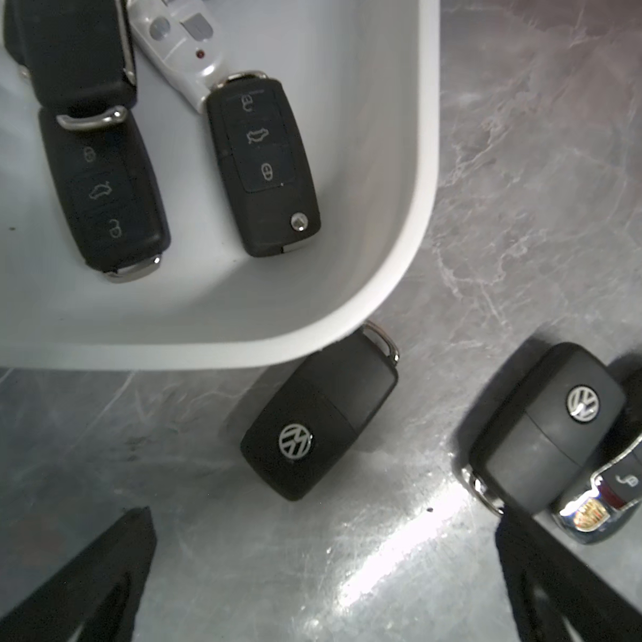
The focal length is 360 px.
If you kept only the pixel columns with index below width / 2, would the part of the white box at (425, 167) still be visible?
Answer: no
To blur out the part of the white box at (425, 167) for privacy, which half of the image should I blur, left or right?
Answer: right
